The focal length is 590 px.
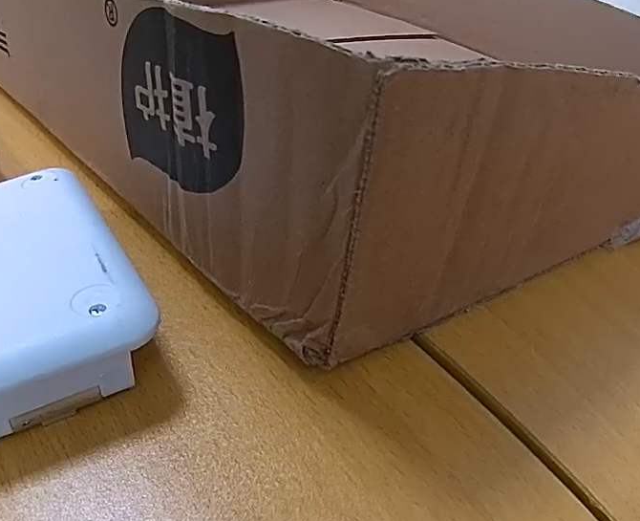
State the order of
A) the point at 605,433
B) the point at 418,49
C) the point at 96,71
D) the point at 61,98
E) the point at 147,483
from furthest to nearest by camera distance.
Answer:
the point at 418,49, the point at 61,98, the point at 96,71, the point at 605,433, the point at 147,483

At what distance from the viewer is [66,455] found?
0.133 metres

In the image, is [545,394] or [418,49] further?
[418,49]

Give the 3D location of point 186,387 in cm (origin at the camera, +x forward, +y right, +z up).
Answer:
(15.5, -3.6, -3.4)

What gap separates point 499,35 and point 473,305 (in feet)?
1.029

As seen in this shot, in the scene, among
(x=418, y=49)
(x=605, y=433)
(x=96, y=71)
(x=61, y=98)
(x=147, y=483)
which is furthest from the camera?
(x=418, y=49)

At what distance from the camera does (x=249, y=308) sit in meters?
0.170

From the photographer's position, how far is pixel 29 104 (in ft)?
0.954

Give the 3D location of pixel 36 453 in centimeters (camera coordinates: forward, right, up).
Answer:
(13.3, -7.3, -4.7)

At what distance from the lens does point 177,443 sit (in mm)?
140

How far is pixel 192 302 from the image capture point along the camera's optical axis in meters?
0.184

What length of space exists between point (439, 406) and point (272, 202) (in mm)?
72

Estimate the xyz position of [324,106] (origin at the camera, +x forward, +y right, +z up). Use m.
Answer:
(0.116, 0.001, 0.031)

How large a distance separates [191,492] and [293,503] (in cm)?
2.5

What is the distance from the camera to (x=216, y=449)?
13.9 cm

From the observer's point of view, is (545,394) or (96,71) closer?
(545,394)

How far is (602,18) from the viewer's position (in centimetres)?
35.5

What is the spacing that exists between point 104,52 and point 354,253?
0.125 meters

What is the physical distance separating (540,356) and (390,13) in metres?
0.404

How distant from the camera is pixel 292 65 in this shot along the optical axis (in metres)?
0.118

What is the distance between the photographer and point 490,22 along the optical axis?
0.423 metres

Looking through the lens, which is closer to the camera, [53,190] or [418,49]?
[53,190]

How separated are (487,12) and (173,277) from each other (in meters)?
0.357
